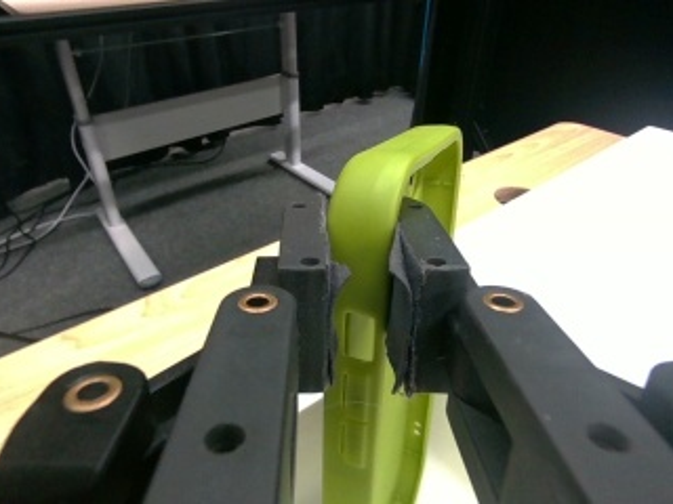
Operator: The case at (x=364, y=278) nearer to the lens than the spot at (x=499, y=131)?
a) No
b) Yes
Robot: b
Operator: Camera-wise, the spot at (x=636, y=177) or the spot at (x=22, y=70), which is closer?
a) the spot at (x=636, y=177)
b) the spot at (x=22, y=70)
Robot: a
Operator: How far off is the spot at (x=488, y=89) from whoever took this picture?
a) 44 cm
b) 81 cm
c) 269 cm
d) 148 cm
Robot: d
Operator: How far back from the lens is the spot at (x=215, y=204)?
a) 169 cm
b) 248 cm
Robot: a
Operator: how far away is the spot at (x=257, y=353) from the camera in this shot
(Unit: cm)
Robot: 6 cm.
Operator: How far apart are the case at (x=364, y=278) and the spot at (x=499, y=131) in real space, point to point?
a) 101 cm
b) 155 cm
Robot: b
